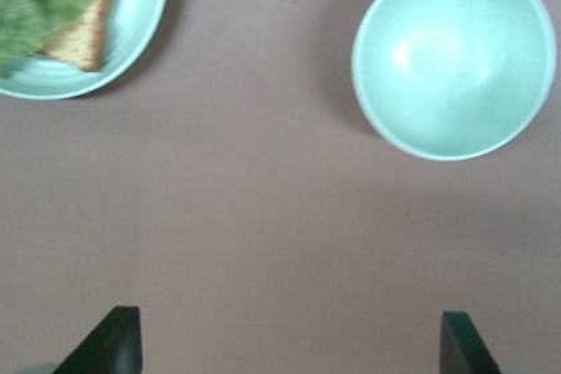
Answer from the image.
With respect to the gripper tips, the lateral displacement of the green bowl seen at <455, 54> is 10.9 centimetres right.
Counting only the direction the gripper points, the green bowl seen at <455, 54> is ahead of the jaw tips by 23.0 centimetres.
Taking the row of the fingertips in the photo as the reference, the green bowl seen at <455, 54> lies above it.
